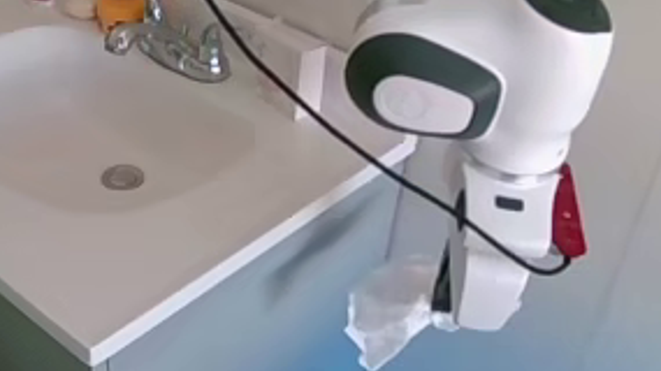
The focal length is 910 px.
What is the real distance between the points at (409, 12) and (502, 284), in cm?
21.1
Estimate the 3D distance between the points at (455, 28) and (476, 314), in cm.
22.2
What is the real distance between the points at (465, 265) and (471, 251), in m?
0.011
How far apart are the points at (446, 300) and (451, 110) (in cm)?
25.7
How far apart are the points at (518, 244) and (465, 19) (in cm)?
16.7
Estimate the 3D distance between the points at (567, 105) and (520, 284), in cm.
13.7
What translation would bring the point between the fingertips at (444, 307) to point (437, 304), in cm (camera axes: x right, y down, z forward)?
-1.0, -0.4, -1.5
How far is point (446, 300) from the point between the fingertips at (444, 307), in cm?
2.6
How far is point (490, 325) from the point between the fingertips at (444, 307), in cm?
14.6
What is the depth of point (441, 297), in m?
0.815
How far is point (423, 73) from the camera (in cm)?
60.3
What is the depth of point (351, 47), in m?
0.643
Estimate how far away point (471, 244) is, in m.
0.659
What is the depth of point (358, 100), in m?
0.641
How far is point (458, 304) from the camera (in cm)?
68.8
